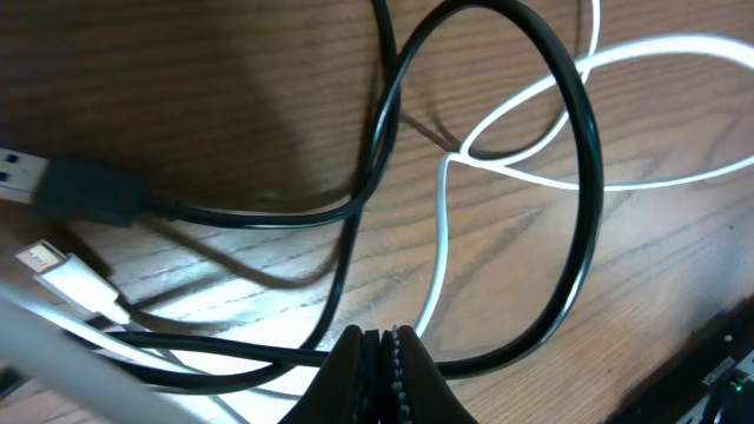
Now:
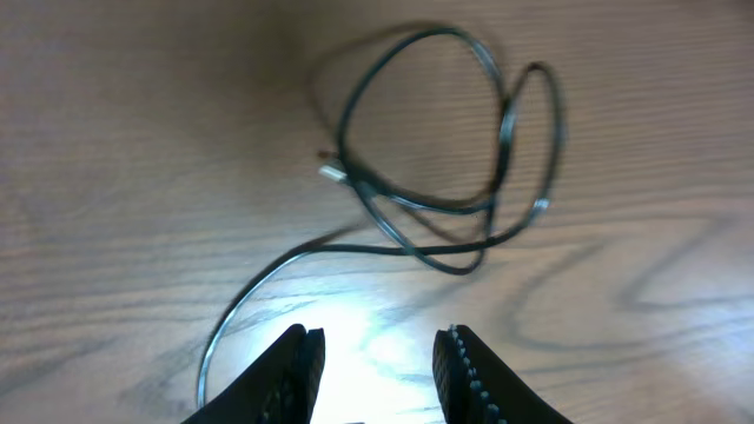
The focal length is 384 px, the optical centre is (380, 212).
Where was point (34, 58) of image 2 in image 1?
out of view
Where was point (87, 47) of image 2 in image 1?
out of view
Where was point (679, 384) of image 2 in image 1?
[604, 339]
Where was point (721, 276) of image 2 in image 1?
[650, 219]
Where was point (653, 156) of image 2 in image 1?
[601, 83]
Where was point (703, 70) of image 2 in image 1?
out of view
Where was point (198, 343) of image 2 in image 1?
out of view
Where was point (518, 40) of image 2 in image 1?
out of view
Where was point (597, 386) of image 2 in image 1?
[530, 371]
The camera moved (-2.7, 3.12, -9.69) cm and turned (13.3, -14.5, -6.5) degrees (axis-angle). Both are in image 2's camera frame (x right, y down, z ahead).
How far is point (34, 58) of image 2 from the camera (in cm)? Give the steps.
Same point in image 1: out of view, so can't triangulate
Depth by eye ≈ 18.0 cm
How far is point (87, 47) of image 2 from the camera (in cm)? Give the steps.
Same point in image 1: out of view, so can't triangulate
Depth by eye ≈ 18.4 cm
